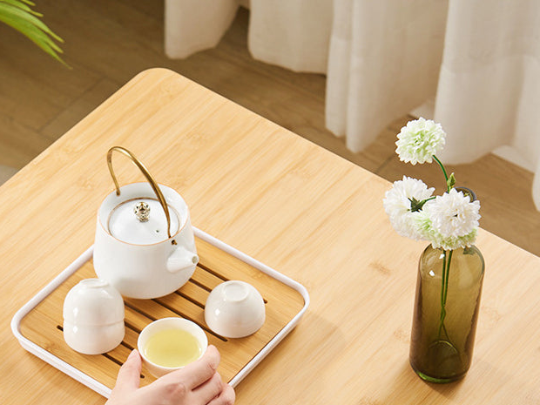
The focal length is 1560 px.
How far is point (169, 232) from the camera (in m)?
1.557
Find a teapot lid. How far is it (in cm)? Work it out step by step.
Pixel: (141, 221)
Endpoints: (108, 221), (178, 222)
Apparent size = √((178 - 108)² + (222 - 221)²) = 70 px
Real size ≈ 7.1 cm
Distance from the camera = focal length · real size / apparent size = 1560 · 7.1 / 70 = 158.2 cm
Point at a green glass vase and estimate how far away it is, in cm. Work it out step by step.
Pixel: (445, 313)
Endpoints: (436, 381), (454, 249)
Apparent size = √((454 - 436)² + (381 - 249)²) = 133 px
Real size ≈ 12.9 cm
Distance from the camera = focal length · real size / apparent size = 1560 · 12.9 / 133 = 151.3 cm
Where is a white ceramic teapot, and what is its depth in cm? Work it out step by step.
Pixel: (144, 238)
Endpoints: (123, 147), (154, 297)
Apparent size = √((154 - 123)² + (297 - 147)²) = 153 px
Real size ≈ 15.4 cm
Distance from the camera = focal length · real size / apparent size = 1560 · 15.4 / 153 = 157.0 cm
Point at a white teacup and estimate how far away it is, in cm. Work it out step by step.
Pixel: (171, 345)
Endpoints: (139, 354), (205, 334)
Apparent size = √((205 - 139)² + (354 - 334)²) = 69 px
Real size ≈ 6.9 cm
Distance from the camera = focal length · real size / apparent size = 1560 · 6.9 / 69 = 156.0 cm
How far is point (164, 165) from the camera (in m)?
1.759
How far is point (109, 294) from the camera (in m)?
1.548
